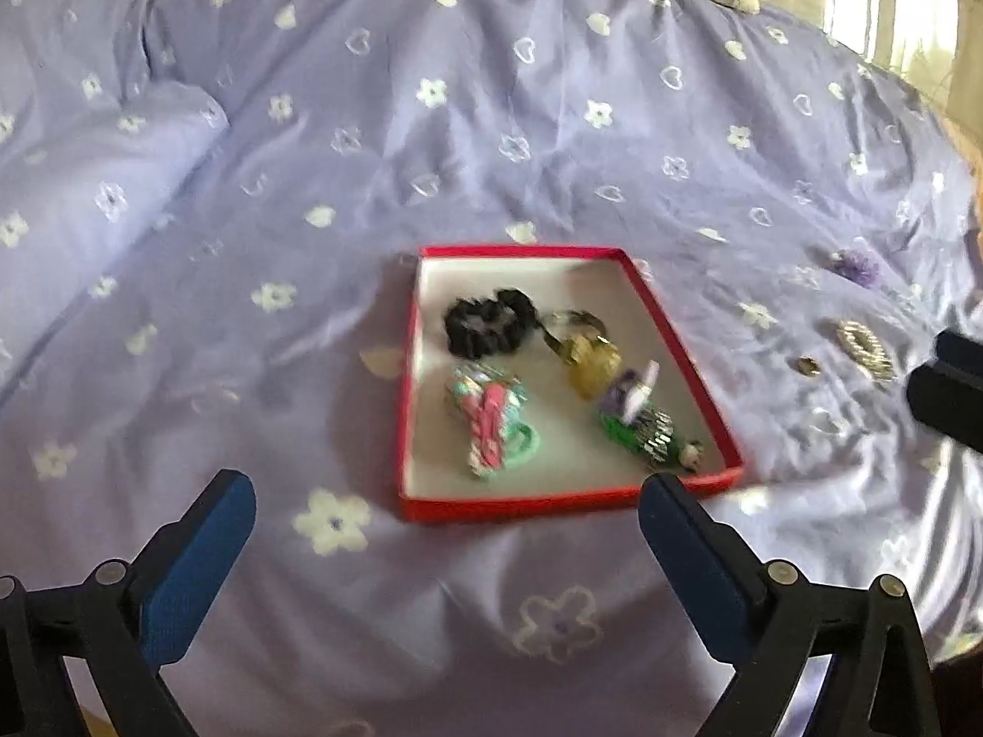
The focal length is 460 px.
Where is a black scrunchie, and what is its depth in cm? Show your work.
Pixel: (482, 329)
Edge pixels: (447, 332), (537, 315)
Size in pixels = √((537 - 447)² + (332 - 315)²) = 92 px
Physical size ≈ 7.9 cm
Distance = focal length · physical size / size in pixels = 460 · 7.9 / 92 = 39.5 cm
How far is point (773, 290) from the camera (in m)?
0.421
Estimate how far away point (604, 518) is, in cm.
22.8
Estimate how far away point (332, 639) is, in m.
0.187
